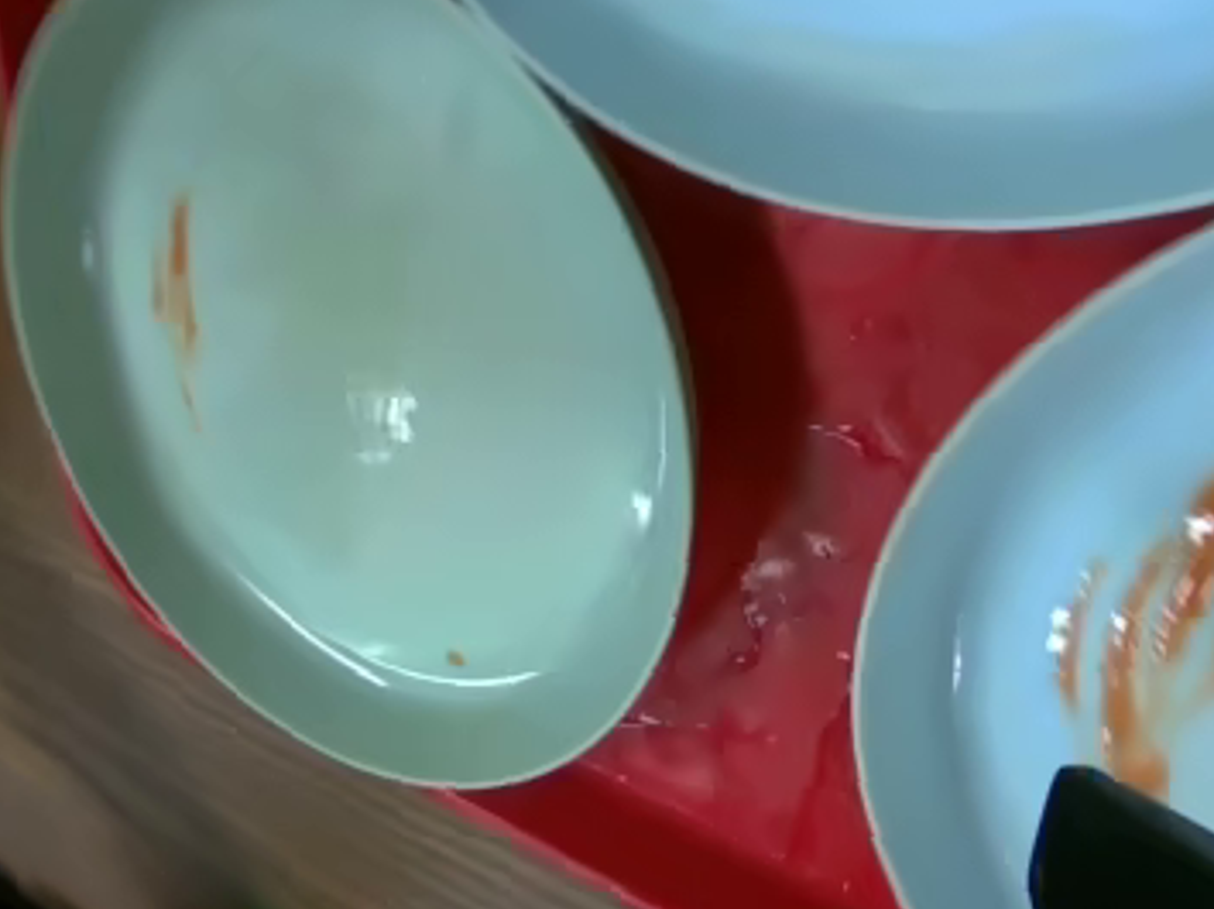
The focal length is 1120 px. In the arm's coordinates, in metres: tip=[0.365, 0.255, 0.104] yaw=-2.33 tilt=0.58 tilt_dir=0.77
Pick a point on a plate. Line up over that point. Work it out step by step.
Plate: pixel (348, 337)
Going straight down, the gripper lands at: (882, 399)
Gap right in the picture ~ -0.114 m
Gap up in the picture ~ -0.013 m, after correcting for the viewing angle (in raw pixels, the point is above the landing spot)
Picture right, in the arm's axes = (cos(yaw), sin(yaw)) = (cos(-2.33), sin(-2.33)) = (-0.688, -0.725)
Picture up, in the arm's axes = (-sin(yaw), cos(yaw)) = (0.725, -0.688)
Move = gap right * picture right + gap up * picture up = -0.114 * (-0.688, -0.725) + (-0.013) * (0.725, -0.688) = (0.069, 0.092) m
Goal = tip + move = (0.365, 0.255) + (0.069, 0.092) = (0.434, 0.347) m
Length of the move = sqrt(0.069**2 + 0.092**2) = 0.115 m
Lined up already (within 0.02 m)? 0.115 >= 0.02, so no
